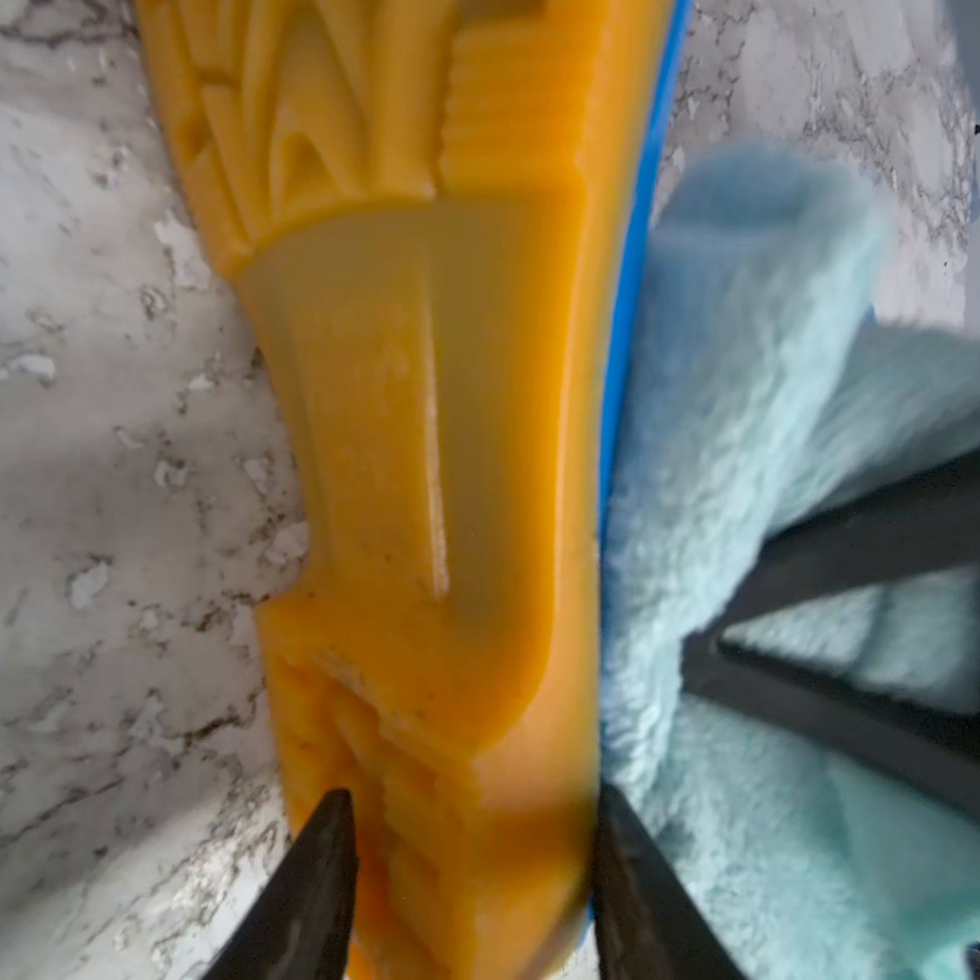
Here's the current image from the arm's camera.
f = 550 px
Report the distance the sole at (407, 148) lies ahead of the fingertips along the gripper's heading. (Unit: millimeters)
About 8 mm.
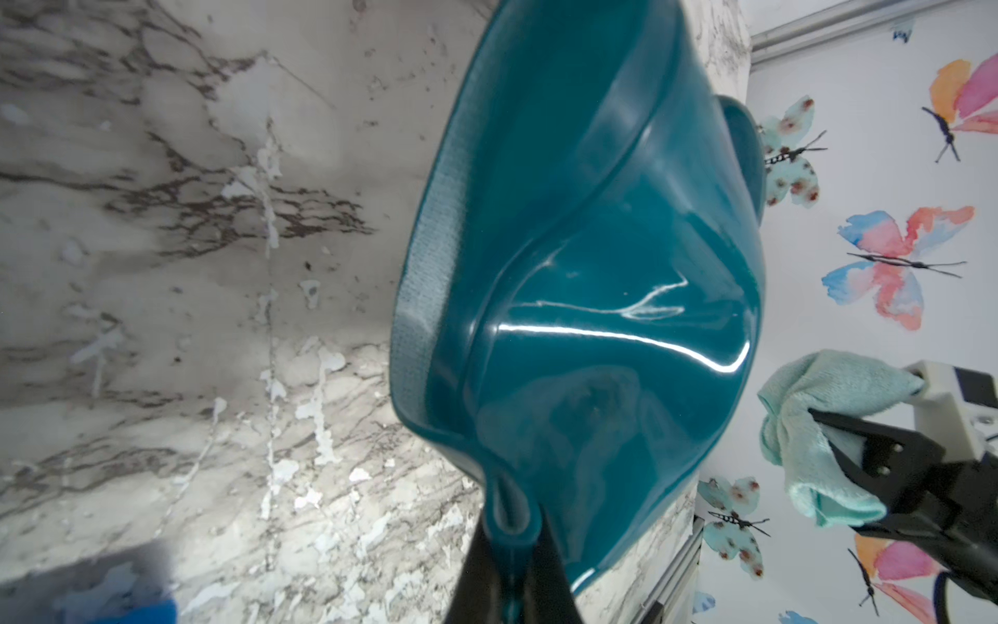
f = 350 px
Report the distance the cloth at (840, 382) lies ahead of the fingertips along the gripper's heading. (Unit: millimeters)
About 164 mm.
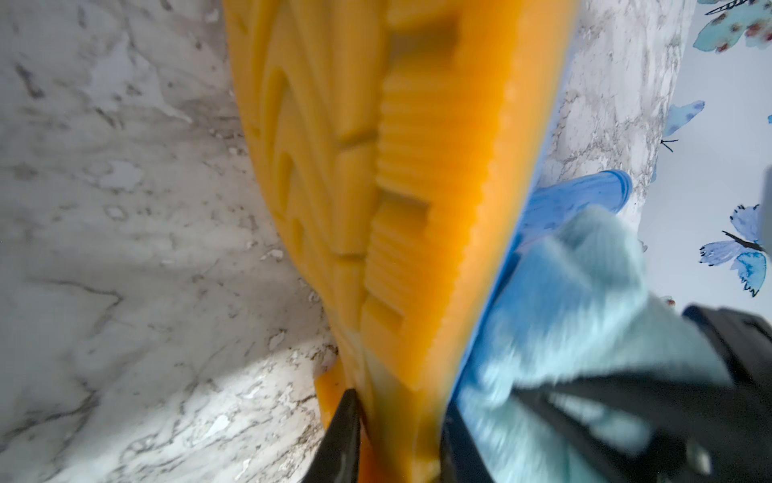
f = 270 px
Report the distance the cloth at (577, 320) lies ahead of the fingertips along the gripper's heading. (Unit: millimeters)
About 12 mm.
